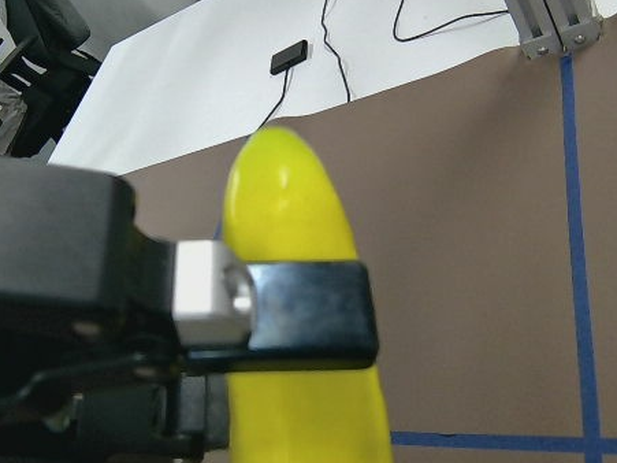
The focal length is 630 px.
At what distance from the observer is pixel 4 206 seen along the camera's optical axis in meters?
0.094

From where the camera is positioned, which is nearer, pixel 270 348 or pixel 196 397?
pixel 270 348

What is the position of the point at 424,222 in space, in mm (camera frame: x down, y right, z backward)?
(-8, 107, -594)

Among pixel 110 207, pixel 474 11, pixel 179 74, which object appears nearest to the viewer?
pixel 110 207

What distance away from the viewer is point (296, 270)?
0.122m

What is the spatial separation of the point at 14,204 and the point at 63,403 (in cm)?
4.6

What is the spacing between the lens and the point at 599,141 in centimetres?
54.1

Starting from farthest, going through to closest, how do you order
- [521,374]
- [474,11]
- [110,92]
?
[110,92]
[474,11]
[521,374]

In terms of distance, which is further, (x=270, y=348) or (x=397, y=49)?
(x=397, y=49)

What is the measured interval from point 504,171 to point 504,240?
74 mm

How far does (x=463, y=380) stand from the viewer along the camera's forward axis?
1.599 ft

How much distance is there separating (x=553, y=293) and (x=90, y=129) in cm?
122.5

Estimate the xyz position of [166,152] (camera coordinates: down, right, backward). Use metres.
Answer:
(-0.150, -0.270, -1.179)

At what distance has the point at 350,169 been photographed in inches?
27.28

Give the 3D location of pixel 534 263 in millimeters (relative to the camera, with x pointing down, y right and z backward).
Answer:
(25, 176, -510)

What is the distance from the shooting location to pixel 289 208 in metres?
0.156

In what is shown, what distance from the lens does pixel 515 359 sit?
1.559 ft

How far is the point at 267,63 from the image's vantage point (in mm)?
1155

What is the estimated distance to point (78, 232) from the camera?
9.6 cm

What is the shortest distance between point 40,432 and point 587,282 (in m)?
0.425

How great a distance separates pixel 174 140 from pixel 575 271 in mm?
860

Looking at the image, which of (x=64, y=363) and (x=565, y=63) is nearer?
(x=64, y=363)

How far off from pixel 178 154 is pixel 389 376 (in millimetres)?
742
